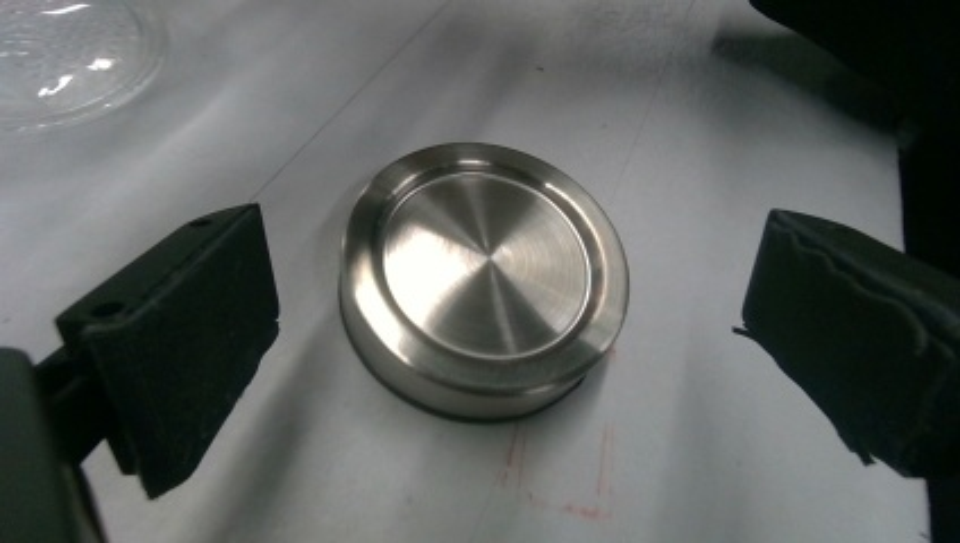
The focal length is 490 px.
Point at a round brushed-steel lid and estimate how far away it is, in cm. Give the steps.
Location: (485, 283)
Edges: (340, 280), (628, 280)
Span in the image = 628 - 340 = 288 px
True span ≈ 7.0 cm
Distance = focal length · true span / span in the image = 490 · 7.0 / 288 = 11.9 cm
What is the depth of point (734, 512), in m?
0.120
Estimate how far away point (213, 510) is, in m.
0.098
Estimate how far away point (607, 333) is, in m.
0.116
